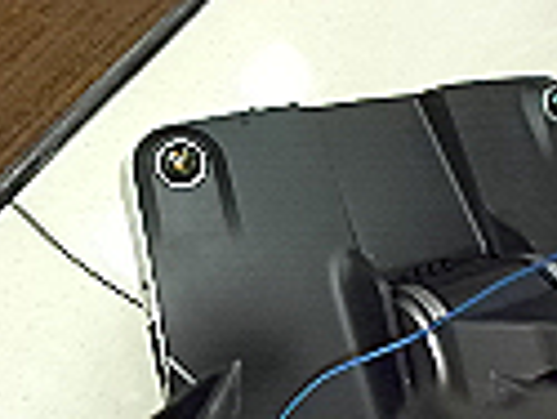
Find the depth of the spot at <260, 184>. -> 442 mm
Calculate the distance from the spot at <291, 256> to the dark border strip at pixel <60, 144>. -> 475 mm
